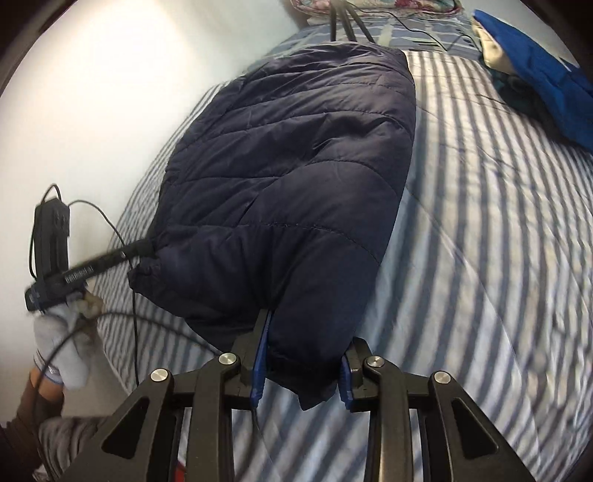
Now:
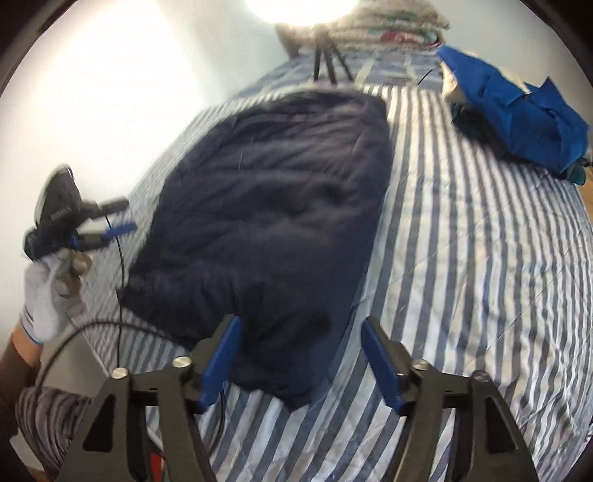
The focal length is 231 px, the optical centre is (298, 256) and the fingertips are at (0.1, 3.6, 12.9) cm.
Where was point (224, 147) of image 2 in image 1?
[231, 111]
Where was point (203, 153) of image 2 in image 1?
[209, 120]
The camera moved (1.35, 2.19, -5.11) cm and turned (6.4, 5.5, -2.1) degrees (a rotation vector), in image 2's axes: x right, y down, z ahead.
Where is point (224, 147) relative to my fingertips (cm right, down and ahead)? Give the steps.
Same point in image 1: (231, 111)
Lens distortion: too large to triangulate
Estimated depth ≈ 27.2 cm
Right of the camera ≈ -9.9 cm
Down from the camera ≈ -14.7 cm
From the fingertips = (right, down, depth) - fingertips = (-9.9, -14.7, 27.2) - (0.1, 3.6, 12.9) = (-10.0, -18.3, 14.3) cm
Between the fingers? no
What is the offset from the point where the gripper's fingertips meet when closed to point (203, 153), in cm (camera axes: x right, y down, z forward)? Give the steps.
Same point in image 1: (209, 120)
Lens distortion: too large to triangulate
Estimated depth ≈ 27.2 cm
Right of the camera ≈ -13.0 cm
Down from the camera ≈ -14.1 cm
From the fingertips = (right, down, depth) - fingertips = (-13.0, -14.1, 27.2) - (0.1, 3.6, 12.9) = (-13.1, -17.7, 14.3) cm
Between the fingers? no
